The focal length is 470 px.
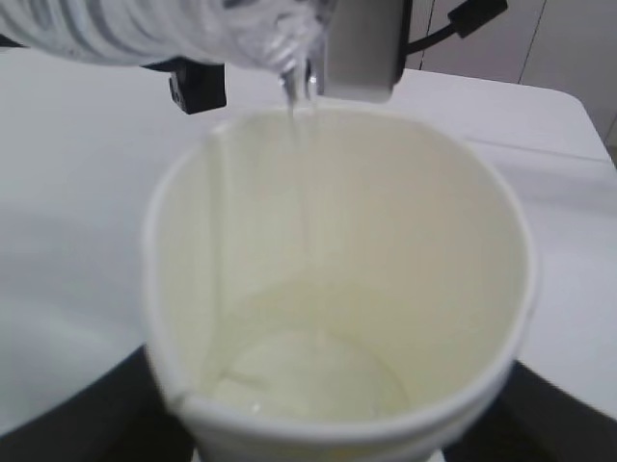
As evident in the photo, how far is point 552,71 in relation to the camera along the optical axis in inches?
56.09

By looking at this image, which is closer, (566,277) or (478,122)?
(566,277)

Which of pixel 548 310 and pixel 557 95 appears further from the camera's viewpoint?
pixel 557 95

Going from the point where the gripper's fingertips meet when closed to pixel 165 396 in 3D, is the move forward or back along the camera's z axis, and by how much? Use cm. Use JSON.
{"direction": "back", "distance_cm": 3.9}

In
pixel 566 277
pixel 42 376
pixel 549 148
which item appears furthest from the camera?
pixel 549 148

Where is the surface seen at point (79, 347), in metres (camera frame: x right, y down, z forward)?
(-0.098, 0.057, 0.205)

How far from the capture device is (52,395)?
18.7cm

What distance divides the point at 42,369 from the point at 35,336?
0.062ft

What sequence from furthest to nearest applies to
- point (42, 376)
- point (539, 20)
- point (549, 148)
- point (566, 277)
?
point (539, 20) → point (549, 148) → point (566, 277) → point (42, 376)

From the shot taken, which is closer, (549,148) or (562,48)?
(549,148)

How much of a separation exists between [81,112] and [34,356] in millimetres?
240

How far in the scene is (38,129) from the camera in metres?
0.355

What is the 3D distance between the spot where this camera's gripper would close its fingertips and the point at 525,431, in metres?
0.060

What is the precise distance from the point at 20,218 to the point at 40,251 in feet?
0.116

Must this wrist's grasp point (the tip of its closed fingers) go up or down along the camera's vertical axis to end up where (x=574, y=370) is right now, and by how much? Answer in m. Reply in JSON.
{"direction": "down", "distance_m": 0.036}

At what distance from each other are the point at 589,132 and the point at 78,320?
39.9 cm

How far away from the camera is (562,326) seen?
0.228 m

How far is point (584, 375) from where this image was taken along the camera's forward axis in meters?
0.206

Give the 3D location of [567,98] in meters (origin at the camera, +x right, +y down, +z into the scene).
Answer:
(0.245, -0.111, 0.454)

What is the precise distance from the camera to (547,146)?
37.3 cm

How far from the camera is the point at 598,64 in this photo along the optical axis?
1.372 metres

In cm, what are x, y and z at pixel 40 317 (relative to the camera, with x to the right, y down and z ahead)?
(-12.2, 4.6, 21.7)

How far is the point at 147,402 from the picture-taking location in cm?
7.7

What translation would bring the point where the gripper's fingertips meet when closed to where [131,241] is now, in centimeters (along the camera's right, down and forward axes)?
(-9.9, -1.8, 14.1)

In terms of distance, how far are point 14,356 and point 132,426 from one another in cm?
16.4

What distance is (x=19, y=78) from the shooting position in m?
0.427

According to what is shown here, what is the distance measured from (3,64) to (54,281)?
32.3 cm
